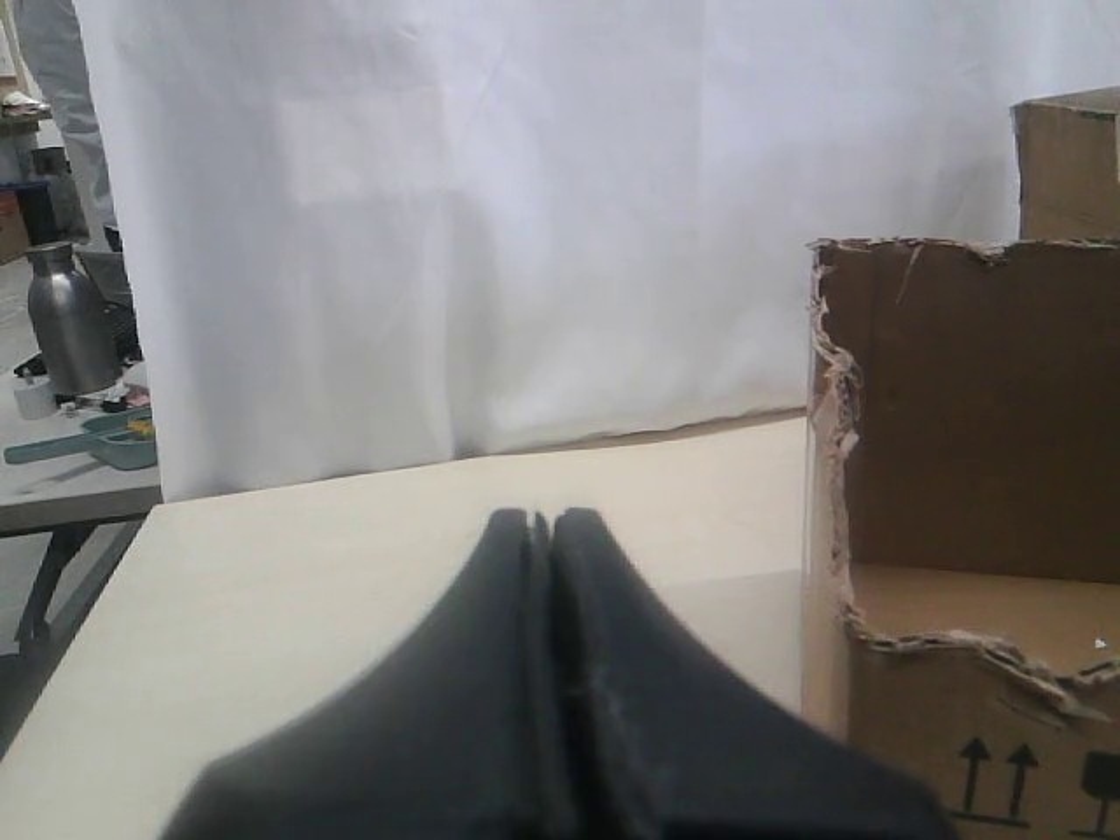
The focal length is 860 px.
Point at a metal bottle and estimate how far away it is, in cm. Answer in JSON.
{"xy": [63, 298], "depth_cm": 93.5}
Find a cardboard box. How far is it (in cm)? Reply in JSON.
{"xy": [963, 616], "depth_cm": 45.7}
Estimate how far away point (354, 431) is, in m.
0.70
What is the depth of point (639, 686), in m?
0.07
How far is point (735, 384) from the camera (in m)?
0.73
